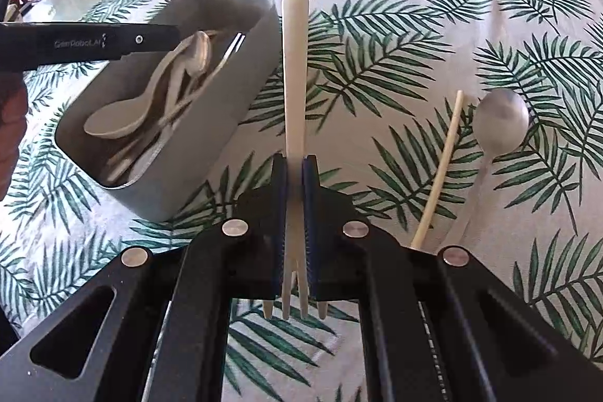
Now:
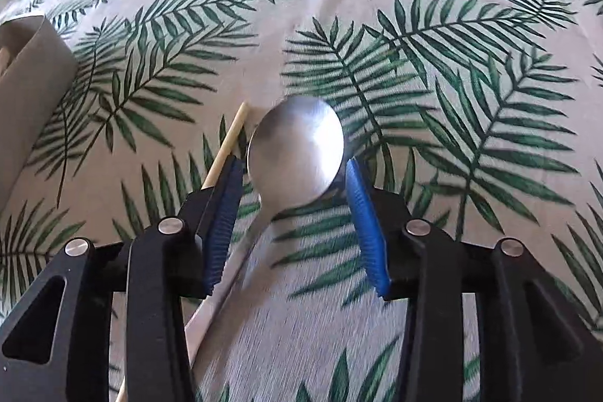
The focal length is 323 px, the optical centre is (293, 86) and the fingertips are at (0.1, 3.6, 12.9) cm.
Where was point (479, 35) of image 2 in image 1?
[582, 67]
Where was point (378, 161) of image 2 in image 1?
[539, 133]
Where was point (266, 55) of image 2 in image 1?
[462, 60]
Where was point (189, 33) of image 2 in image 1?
[397, 34]
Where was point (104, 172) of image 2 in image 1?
[352, 130]
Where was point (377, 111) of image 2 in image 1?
[535, 105]
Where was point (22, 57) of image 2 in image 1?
[261, 27]
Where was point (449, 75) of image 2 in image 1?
[569, 89]
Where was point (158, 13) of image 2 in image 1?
[356, 12]
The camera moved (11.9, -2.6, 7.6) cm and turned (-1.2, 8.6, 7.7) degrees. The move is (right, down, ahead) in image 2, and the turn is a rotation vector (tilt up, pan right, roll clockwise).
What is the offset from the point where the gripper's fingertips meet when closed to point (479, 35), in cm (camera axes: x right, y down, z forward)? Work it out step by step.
In image 1: (582, 67)
Lens distortion: too large to triangulate
Depth by eye ≈ 17.7 cm
Right of the camera ≈ 11.7 cm
Down from the camera ≈ -3.2 cm
Offset = (right, down, depth) − fingertips = (11.7, -3.2, 17.7) − (0.1, 3.6, 12.9) = (11.6, -6.8, 4.8) cm
Is that point where the fingertips would close? no
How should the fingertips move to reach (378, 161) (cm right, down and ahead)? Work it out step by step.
In image 1: (539, 133)
Lens distortion: too large to triangulate
Depth by eye ≈ 13.8 cm
Right of the camera ≈ 3.8 cm
Down from the camera ≈ 3.3 cm
Offset = (right, down, depth) − fingertips = (3.8, 3.3, 13.8) − (0.1, 3.6, 12.9) = (3.7, -0.3, 0.9) cm
Is that point where the fingertips would close? maybe
